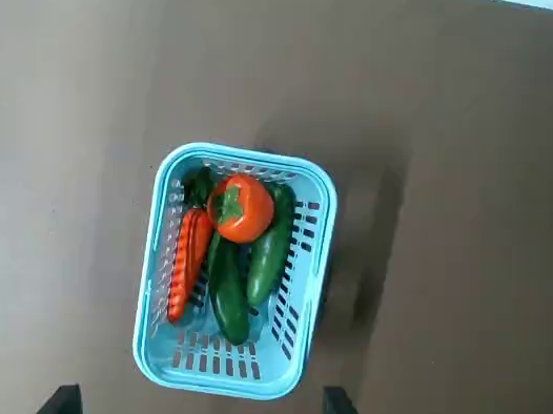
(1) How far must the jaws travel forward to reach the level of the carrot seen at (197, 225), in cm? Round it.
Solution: ~40 centimeters
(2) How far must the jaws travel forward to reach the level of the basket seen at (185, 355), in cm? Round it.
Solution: ~35 centimeters
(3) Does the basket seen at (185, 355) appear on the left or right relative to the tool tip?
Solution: Left
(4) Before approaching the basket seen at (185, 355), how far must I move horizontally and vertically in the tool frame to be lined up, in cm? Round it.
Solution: Left by 5 centimeters; down by 13 centimeters
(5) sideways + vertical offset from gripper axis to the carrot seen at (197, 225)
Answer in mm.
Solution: Left by 34 millimeters; up by 38 millimeters
